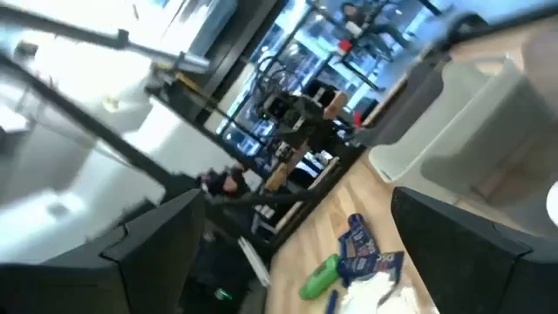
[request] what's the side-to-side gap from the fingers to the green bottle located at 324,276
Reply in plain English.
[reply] I'd say 67 mm right.
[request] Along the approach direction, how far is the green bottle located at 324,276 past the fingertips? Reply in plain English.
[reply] Looks like 272 mm.
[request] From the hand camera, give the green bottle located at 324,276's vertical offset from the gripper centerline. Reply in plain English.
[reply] Move 293 mm down.
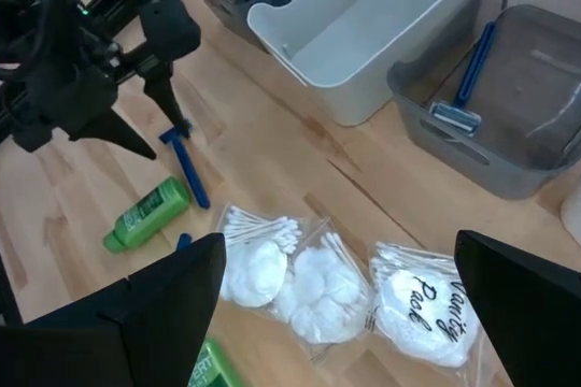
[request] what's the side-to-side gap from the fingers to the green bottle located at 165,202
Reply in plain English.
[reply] I'd say 162 mm left.
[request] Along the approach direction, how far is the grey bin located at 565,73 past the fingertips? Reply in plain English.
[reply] Looks like 223 mm.
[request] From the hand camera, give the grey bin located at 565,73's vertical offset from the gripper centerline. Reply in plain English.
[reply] Move 46 mm up.
